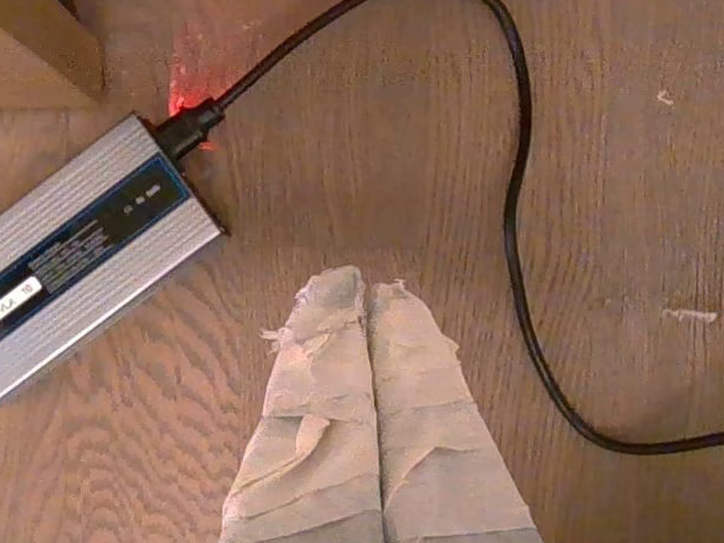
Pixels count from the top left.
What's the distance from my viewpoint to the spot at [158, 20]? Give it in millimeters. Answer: 550 mm.
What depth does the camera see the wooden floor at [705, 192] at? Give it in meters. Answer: 0.581 m.
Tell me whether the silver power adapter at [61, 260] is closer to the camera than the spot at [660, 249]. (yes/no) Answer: Yes.
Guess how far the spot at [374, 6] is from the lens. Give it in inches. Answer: 22.1 in.
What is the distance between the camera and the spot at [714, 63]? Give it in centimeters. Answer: 58.1 cm.
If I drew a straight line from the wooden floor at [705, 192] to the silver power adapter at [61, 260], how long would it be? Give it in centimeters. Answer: 45.8 cm.
